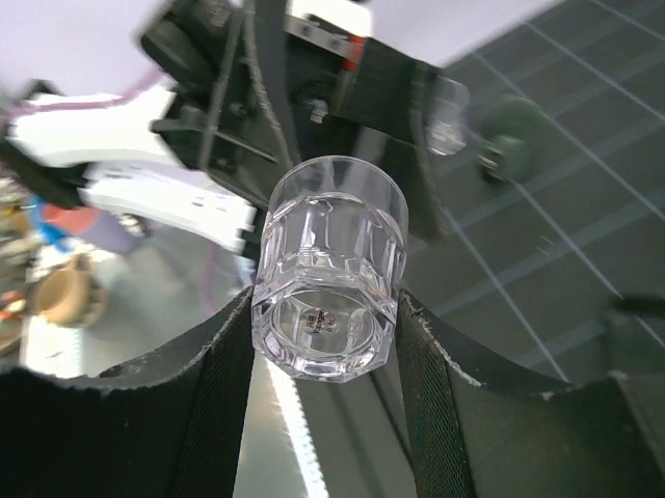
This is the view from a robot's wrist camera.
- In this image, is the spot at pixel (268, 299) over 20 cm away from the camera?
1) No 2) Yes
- 1)
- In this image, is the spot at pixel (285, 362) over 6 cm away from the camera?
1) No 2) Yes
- 2)
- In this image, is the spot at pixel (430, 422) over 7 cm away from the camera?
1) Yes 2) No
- 1)
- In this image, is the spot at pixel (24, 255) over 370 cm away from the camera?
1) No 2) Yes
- 1)
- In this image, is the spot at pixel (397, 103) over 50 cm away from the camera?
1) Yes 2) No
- 2)
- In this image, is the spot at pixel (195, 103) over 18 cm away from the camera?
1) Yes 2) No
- 1)
